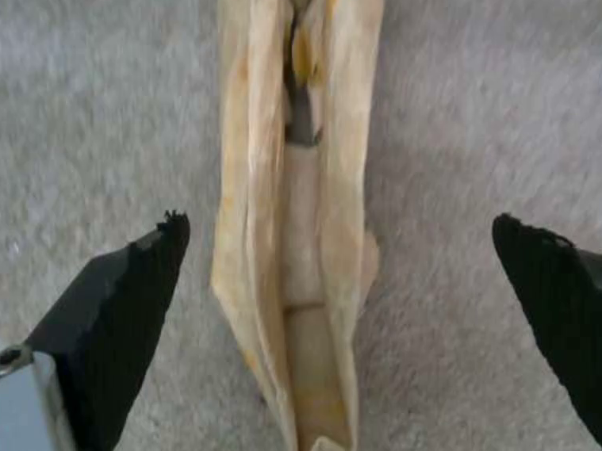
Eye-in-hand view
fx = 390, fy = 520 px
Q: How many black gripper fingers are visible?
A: There are two black gripper fingers in view.
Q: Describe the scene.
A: A long, crumpled beige item that looks like folded paper runs down the middle of the view, with yellowish stains and a dark gap near its top. Black gripper fingers reach in from the sides.
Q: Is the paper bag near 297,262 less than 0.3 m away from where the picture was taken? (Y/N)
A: Y
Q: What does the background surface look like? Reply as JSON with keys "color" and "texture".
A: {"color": "grey", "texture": "speckled"}
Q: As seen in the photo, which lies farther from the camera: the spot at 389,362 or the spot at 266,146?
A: spot at 389,362
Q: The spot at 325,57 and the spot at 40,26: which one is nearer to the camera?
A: spot at 325,57
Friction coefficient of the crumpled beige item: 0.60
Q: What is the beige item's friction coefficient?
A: The beige item's friction coefficient is 0.60.
